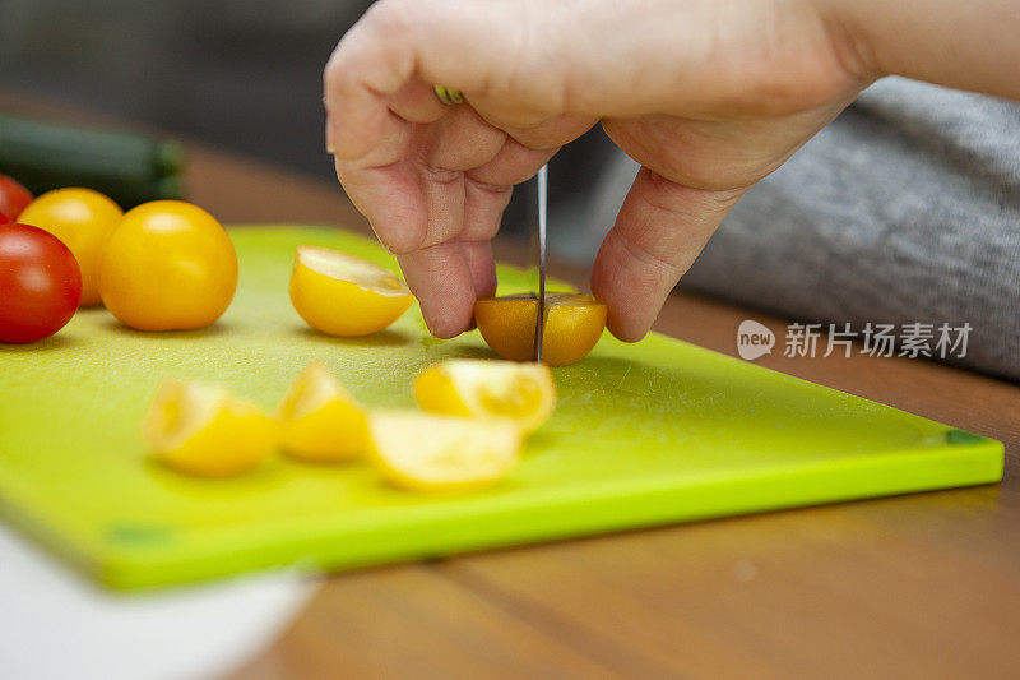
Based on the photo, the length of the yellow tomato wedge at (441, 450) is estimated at 3 centimetres.
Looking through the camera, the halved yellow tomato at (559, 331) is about 43 centimetres away.
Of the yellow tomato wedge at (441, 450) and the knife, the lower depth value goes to the yellow tomato wedge.
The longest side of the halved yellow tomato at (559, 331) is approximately 3 centimetres.
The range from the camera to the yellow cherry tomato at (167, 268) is 45 centimetres.
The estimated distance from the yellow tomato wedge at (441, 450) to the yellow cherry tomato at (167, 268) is 14 centimetres.
